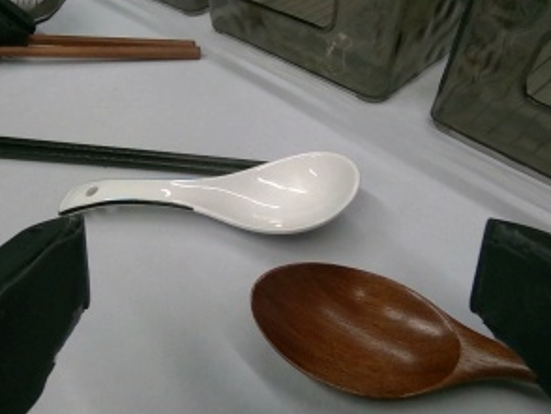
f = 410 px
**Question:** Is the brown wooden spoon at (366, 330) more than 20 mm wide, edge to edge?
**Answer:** Yep.

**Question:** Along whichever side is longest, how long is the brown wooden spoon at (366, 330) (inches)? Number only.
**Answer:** 3.0

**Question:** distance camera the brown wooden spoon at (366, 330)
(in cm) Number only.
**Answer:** 13.0

